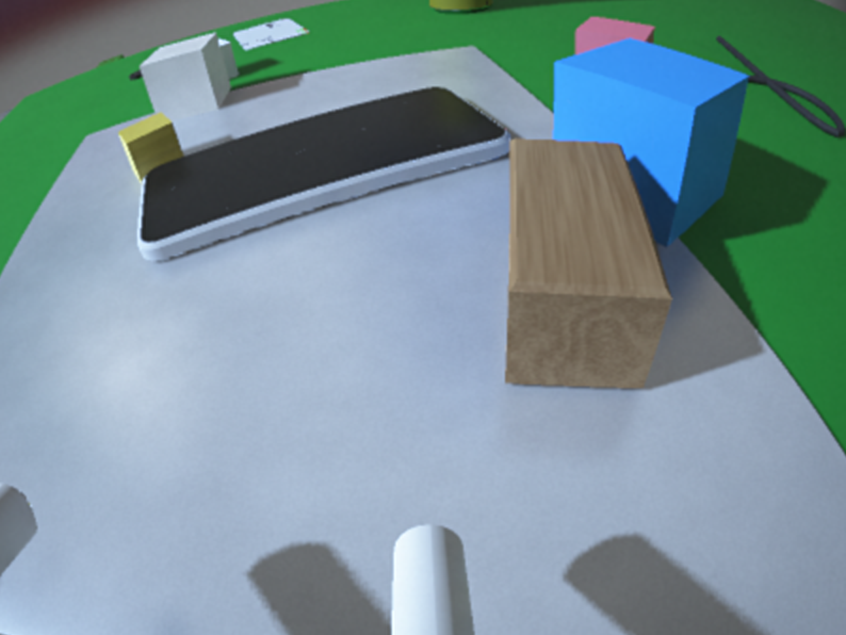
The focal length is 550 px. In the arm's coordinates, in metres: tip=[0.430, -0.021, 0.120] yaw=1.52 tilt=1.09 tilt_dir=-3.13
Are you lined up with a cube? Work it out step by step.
Cube: pixel (656, 123)
Where the gripper would land if it went straight down: (255, 591)
Offset right in the picture ≈ 0.103 m
Offset up in the picture ≈ 0.105 m
Picture right, in the arm's axes = (cos(yaw), sin(yaw)) = (cos(1.52), sin(1.52)) = (0.051, 0.999)
Picture up, in the arm's axes = (-sin(yaw), cos(yaw)) = (-0.999, 0.051)
Move = offset right × picture right + offset up × picture up = 0.103 × (0.051, 0.999) + 0.105 × (-0.999, 0.051) = (-0.100, 0.108) m
New position = tip + move = (0.430, -0.021) + (-0.100, 0.108) = (0.330, 0.087) m
Length of the move = √((-0.100)² + 0.108²) = 0.147 m
Lined up (within 0.02 m)? 0.147 ≥ 0.02, so no
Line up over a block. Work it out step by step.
Block: pixel (581, 268)
Where the gripper would land if it went straight down: (255, 591)
Offset right in the picture ≈ 0.067 m
Offset up in the picture ≈ 0.052 m
Picture right, in the arm's axes = (cos(yaw), sin(yaw)) = (cos(1.52), sin(1.52)) = (0.051, 0.999)
Picture up, in the arm's axes = (-sin(yaw), cos(yaw)) = (-0.999, 0.051)
Move = offset right × picture right + offset up × picture up = 0.067 × (0.051, 0.999) + 0.052 × (-0.999, 0.051) = (-0.049, 0.070) m
New position = tip + move = (0.430, -0.021) + (-0.049, 0.070) = (0.381, 0.049) m
Length of the move = √((-0.049)² + 0.070²) = 0.085 m
Lined up before the move (within 0.02 m)? 0.085 ≥ 0.02, so no
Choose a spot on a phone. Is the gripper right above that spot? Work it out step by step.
Phone: pixel (309, 166)
Where the gripper would land if it went straight down: (255, 591)
Offset right in the picture ≈ -0.008 m (measured parallel to the ground, though from here the point appears right of the landing spot)
Offset up in the picture ≈ 0.150 m
Picture right, in the arm's axes = (cos(yaw), sin(yaw)) = (cos(1.52), sin(1.52)) = (0.051, 0.999)
Picture up, in the arm's axes = (-sin(yaw), cos(yaw)) = (-0.999, 0.051)
Move = offset right × picture right + offset up × picture up = -0.008 × (0.051, 0.999) + 0.150 × (-0.999, 0.051) = (-0.150, 0.000) m
New position = tip + move = (0.430, -0.021) + (-0.150, 0.000) = (0.280, -0.021) m
Length of the move = √((-0.150)² + 0.000²) = 0.150 m
Lined up (within 0.02 m)? 0.150 ≥ 0.02, so no
